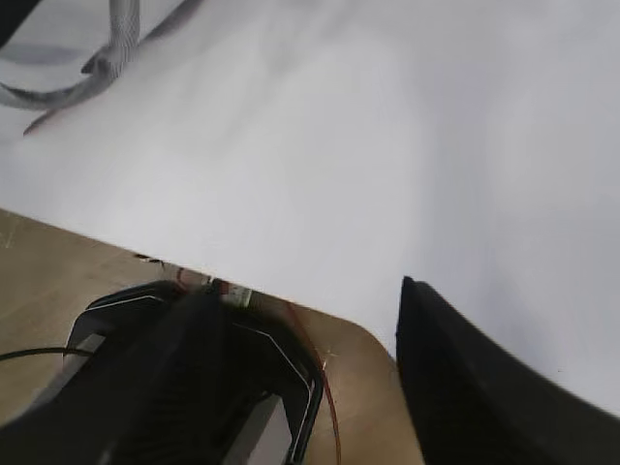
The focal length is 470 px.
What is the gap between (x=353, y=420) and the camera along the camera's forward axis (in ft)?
3.704

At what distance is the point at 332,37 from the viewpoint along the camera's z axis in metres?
0.386

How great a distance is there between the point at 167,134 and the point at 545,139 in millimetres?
301

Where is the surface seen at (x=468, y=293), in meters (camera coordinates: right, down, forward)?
(0.121, 0.061, 0.371)

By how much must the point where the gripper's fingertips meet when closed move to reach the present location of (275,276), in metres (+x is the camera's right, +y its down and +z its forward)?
(-0.028, 0.024, 0.259)

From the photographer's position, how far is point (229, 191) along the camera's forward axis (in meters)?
0.386

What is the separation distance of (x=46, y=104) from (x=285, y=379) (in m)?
0.772

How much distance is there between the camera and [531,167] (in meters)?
0.372

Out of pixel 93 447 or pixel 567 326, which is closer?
pixel 93 447

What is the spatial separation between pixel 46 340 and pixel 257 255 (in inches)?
41.62

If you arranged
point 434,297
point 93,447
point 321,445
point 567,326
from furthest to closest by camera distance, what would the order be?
1. point 321,445
2. point 567,326
3. point 434,297
4. point 93,447

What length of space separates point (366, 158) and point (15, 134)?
289 millimetres

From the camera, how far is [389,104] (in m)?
0.381

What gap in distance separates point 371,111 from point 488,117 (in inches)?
3.61

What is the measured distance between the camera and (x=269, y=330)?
1.046m

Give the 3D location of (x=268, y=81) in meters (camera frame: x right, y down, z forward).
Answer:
(-0.035, -0.108, 0.388)

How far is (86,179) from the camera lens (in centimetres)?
39.4

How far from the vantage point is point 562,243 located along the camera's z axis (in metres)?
0.368

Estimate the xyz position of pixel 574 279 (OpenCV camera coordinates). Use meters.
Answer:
(0.201, 0.049, 0.367)

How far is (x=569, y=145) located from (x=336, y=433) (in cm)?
96.0

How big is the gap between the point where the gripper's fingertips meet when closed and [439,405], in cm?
4.1

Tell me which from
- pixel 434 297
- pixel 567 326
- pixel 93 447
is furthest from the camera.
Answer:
pixel 567 326

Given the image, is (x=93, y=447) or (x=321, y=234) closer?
(x=93, y=447)

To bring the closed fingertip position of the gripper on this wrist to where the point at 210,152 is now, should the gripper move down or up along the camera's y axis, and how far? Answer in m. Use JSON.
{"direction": "up", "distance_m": 0.076}

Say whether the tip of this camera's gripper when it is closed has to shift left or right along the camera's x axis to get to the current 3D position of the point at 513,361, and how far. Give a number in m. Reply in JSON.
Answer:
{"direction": "right", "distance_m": 0.036}

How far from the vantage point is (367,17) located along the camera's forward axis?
38.5 cm

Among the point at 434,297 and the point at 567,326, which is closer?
the point at 434,297
